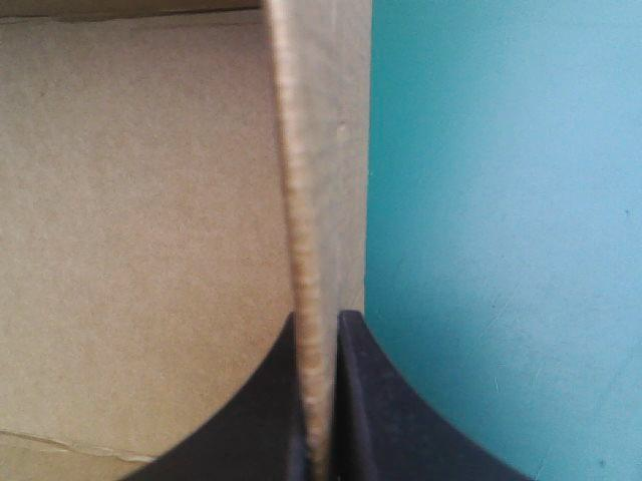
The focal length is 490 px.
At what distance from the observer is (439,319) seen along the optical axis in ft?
1.267

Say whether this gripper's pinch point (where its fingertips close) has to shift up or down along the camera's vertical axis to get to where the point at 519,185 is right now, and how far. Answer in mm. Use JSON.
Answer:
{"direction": "up", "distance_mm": 57}

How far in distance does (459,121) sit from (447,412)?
9.46 inches

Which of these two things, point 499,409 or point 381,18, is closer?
point 499,409

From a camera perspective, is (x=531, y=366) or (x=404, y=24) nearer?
(x=531, y=366)

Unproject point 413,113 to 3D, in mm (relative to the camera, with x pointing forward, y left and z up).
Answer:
(456, -86, 95)

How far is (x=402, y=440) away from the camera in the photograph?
0.227ft

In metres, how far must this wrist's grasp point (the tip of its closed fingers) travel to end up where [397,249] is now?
0.302

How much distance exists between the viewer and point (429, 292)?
0.396m

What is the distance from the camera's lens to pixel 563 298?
14.28 inches

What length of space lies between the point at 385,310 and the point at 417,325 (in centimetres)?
2.8

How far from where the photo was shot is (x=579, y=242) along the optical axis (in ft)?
1.220

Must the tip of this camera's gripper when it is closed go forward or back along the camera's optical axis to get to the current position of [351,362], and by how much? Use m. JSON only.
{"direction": "back", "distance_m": 0.029}

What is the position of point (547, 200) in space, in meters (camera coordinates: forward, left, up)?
(0.390, -0.177, 0.013)

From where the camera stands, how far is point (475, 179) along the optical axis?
41.5 cm

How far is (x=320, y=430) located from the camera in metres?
0.091

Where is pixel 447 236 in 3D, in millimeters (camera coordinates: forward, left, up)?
(406, -105, -16)

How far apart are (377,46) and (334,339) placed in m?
0.443

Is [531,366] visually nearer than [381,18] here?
Yes

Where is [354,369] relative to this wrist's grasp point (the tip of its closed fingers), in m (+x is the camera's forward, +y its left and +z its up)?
(-0.031, -0.005, 0.004)

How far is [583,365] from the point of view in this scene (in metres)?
0.344

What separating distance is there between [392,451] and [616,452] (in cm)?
33.5

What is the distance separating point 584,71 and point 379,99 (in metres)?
0.173

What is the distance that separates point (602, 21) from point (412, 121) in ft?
0.579

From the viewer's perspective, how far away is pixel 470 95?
44.3 cm
